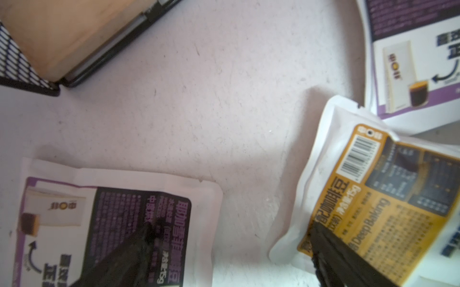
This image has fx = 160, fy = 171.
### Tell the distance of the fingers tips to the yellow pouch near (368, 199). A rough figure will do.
about 8 centimeters

